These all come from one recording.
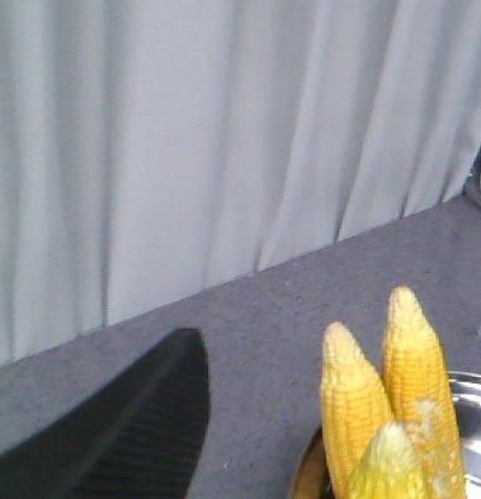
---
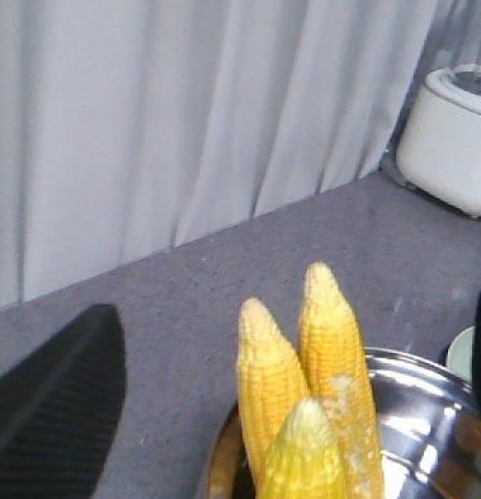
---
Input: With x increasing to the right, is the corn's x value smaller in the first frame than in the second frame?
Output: no
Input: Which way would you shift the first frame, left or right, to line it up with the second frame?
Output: left
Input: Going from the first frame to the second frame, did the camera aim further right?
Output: yes
